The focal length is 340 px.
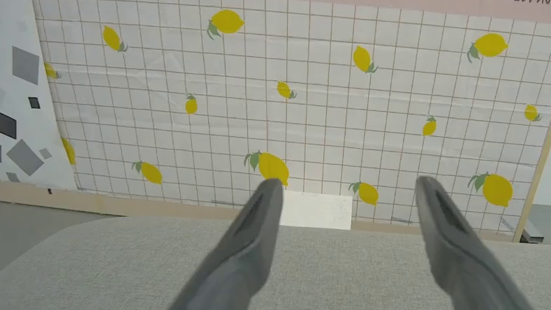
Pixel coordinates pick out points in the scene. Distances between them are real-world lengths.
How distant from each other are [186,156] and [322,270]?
704 mm

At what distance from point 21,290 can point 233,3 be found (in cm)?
65.0

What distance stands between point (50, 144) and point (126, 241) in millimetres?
788

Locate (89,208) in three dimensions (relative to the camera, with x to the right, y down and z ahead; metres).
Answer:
(-0.549, 0.160, 1.112)

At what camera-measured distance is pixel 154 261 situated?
361 millimetres

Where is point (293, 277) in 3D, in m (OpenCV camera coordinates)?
(0.017, 0.116, 0.322)

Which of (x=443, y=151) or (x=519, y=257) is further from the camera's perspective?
(x=443, y=151)

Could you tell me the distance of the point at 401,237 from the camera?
1.265 ft

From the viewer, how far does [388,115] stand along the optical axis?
0.797 meters

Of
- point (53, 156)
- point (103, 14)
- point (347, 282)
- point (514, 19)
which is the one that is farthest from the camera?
point (53, 156)

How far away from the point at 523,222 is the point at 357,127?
0.517m

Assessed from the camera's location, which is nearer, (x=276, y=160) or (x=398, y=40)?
(x=398, y=40)

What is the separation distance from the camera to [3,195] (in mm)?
1169

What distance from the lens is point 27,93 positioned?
3.239 feet

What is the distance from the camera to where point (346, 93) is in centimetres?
80.0

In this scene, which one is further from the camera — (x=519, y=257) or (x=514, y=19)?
(x=514, y=19)

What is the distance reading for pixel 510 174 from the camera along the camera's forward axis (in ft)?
2.533

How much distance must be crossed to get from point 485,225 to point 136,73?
0.973m

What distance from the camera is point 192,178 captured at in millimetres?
990

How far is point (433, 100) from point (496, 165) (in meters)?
0.238

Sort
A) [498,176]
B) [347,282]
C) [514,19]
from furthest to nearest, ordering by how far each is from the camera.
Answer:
[498,176] > [514,19] > [347,282]

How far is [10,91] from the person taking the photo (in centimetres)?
99.8

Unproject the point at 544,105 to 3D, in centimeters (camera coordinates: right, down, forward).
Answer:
(61.8, -11.9, 69.8)
